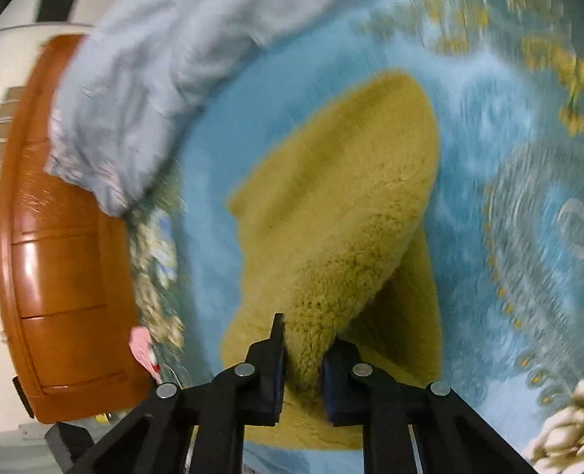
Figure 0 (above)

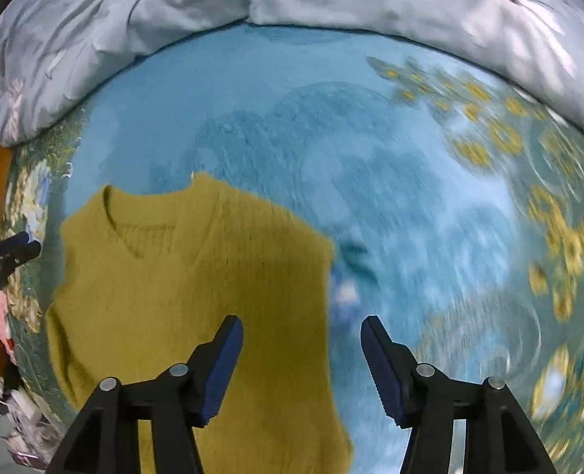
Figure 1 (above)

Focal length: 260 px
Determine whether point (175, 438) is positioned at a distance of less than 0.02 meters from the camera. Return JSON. {"result": false}
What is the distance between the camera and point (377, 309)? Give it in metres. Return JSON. {"result_m": 0.164}
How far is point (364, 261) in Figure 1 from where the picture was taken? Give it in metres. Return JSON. {"result_m": 0.170}
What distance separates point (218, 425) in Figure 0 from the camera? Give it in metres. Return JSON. {"result_m": 0.048}
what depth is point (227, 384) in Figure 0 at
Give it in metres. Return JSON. {"result_m": 0.065}
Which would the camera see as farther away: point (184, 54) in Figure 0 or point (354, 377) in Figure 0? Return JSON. {"result": "point (184, 54) in Figure 0"}
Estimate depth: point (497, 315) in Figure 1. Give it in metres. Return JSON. {"result_m": 0.155}
